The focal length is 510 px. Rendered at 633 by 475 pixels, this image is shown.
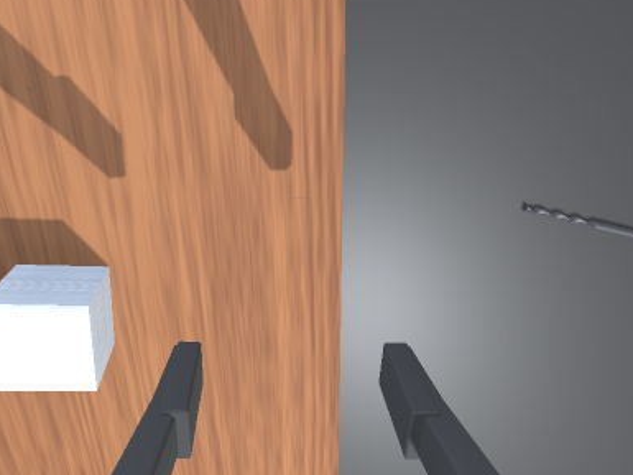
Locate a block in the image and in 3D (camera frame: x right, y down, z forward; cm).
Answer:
(50, 327), at (-10.2, 3.5, 18.0)

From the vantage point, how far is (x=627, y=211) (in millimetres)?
251

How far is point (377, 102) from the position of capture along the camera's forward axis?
21.4 cm

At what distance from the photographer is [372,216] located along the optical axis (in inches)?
9.09

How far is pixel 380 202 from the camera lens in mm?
229

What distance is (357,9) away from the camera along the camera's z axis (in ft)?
0.66

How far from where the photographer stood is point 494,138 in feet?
0.75

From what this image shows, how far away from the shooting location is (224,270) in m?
0.23

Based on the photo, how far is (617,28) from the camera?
0.725ft
